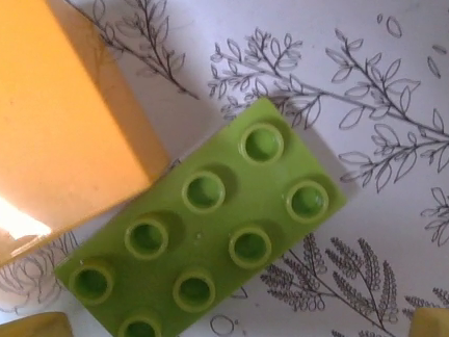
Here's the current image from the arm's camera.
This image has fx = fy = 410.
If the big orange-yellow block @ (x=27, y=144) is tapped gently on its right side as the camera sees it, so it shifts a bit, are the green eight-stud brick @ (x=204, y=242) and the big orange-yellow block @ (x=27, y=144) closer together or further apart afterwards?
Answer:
Further apart
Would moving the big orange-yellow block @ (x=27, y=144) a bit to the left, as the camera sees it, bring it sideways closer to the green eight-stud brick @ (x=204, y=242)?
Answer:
No
